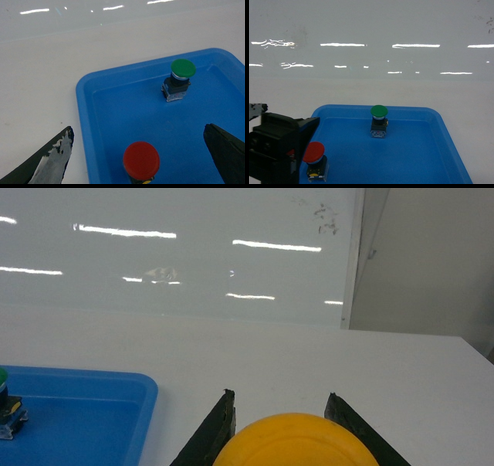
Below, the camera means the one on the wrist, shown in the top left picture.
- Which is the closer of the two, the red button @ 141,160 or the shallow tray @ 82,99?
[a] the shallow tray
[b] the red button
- b
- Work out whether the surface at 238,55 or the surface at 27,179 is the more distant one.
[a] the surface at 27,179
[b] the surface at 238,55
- b
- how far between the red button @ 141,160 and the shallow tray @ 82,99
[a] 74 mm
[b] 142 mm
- b
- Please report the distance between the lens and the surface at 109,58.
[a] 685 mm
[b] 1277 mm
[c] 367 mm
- c
